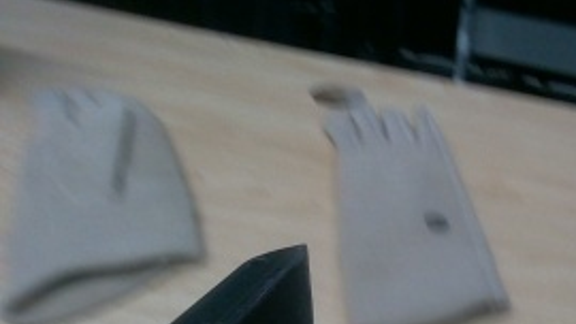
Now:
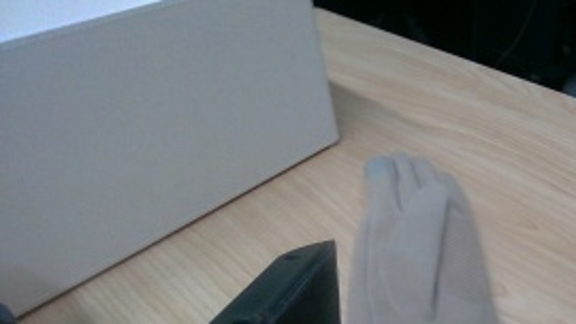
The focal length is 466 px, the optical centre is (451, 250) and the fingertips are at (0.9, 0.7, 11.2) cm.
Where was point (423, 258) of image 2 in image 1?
[102, 156]
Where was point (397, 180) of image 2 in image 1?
[71, 105]
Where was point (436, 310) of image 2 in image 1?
[121, 191]
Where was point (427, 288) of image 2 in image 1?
[108, 176]
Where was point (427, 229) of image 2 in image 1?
[107, 134]
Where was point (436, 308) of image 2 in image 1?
[121, 190]
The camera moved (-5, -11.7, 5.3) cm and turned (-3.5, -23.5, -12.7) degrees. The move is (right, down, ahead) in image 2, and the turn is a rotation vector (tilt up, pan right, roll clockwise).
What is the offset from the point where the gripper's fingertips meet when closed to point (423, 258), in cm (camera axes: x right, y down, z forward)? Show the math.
Match in image 1: (102, 156)
Lens distortion: small
Without the rotation = (102, 156) rotated by (3.5, 23.5, 12.7) degrees = (362, 101)
Parallax in y = 101 - 258 = -157 px
Pixels from centre = 101 - 250 = -149 px
Depth = (focal length * move down - pixels from centre * move ahead) / parallax = (466 * (-11.7) - (-149) * 5.3) / (-157) = (-5452.2 - (-789.7)) / (-157) = -4662.5 / (-157) = 29.7 cm
Right of the camera = (x - centre x) * depth / focal length = (423 - 451) * 29.7 / 466 = -1.8 cm
Down from the camera = (y - centre y) * depth / focal length = (258 - 250) * 29.7 / 466 = 0.5 cm
From the fingertips = (right, down, depth) - fingertips = (-1.8, 0.5, 29.7) - (0.9, 0.7, 11.2) = (-2.7, -0.2, 18.5) cm
Would closing now pinch that exact spot? no
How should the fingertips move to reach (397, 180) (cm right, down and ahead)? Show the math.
Match in image 1: (71, 105)
Lens distortion: small
Without the rotation = (71, 105) rotated by (3.5, 23.5, 12.7) degrees = (349, 55)
Parallax in y = 55 - 180 = -125 px
Pixels from centre = 55 - 250 = -195 px
Depth = (focal length * move down - pixels from centre * move ahead) / parallax = (466 * (-11.7) - (-195) * 5.3) / (-125) = (-5452.2 - (-1033.5)) / (-125) = -4418.7 / (-125) = 35.3 cm
Right of the camera = (x - centre x) * depth / focal length = (397 - 451) * 35.3 / 466 = -4.1 cm
Down from the camera = (y - centre y) * depth / focal length = (180 - 250) * 35.3 / 466 = -5.3 cm
From the fingertips = (right, down, depth) - fingertips = (-4.1, -5.3, 35.3) - (0.9, 0.7, 11.2) = (-5.0, -6.0, 24.1) cm
Would closing now pinch that exact spot? no
